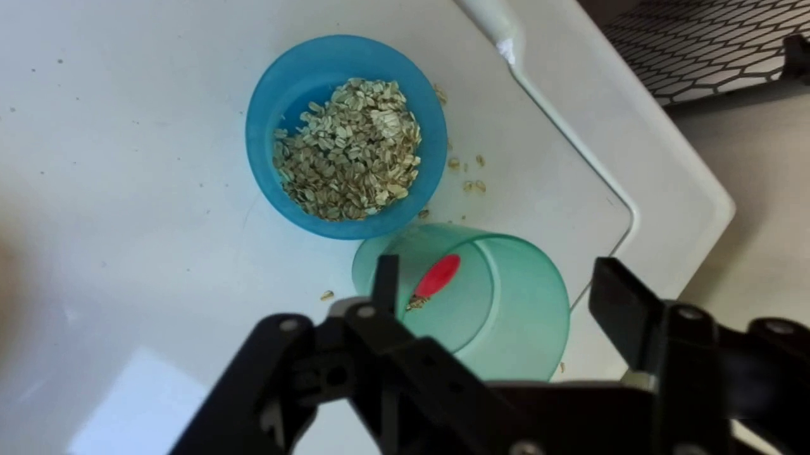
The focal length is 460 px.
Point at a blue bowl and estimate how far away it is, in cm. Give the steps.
Position in the image: (330, 59)
Opposite edges: (346, 35), (346, 239)
Size in the image = 239 - 35 = 204 px
Actual size ≈ 12.2 cm
Depth = focal length × actual size / size in the image = 460 × 12.2 / 204 = 27.5 cm
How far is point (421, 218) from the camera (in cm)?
33.9
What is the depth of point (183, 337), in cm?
29.7
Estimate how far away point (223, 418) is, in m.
0.084
